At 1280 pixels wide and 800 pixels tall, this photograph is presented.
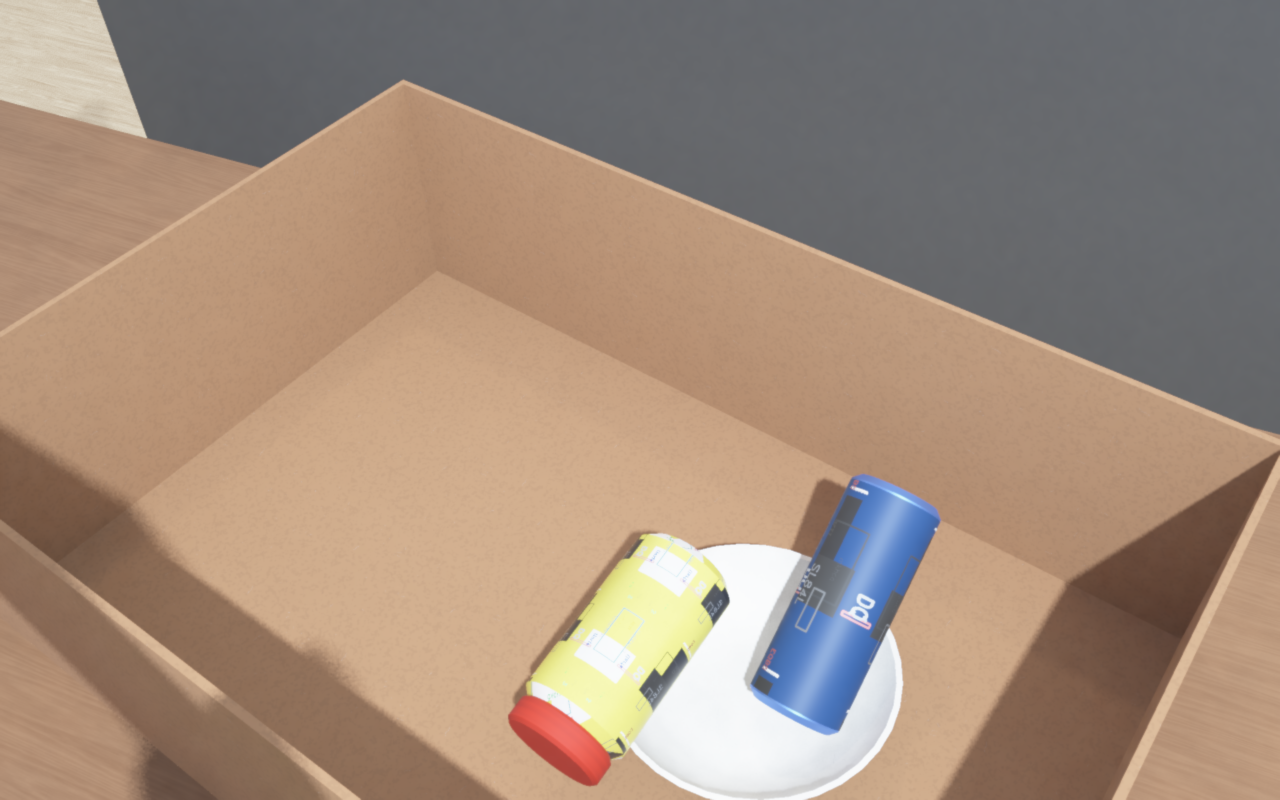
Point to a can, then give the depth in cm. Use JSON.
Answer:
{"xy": [845, 604], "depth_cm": 63.1}

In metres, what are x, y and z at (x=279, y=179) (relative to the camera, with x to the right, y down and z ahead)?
(-0.233, -0.143, 0.784)

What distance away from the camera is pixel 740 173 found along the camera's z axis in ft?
3.89

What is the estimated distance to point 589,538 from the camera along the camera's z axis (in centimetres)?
76.9

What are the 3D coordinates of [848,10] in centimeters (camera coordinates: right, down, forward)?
(17.7, -33.0, 102.5)

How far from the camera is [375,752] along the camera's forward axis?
0.67 m

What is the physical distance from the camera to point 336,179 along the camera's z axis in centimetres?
82.6

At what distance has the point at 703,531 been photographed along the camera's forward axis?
30.35 inches

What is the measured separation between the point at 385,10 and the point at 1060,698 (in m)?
0.93

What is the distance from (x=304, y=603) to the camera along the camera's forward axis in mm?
739

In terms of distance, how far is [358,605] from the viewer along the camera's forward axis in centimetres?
73.7

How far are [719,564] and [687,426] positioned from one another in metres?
0.14

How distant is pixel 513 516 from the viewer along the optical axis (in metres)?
0.78

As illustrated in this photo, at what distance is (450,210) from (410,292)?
0.266 ft

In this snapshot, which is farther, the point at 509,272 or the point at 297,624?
the point at 509,272

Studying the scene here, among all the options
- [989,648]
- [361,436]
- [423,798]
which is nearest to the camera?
[423,798]

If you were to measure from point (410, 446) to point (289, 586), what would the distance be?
0.13m
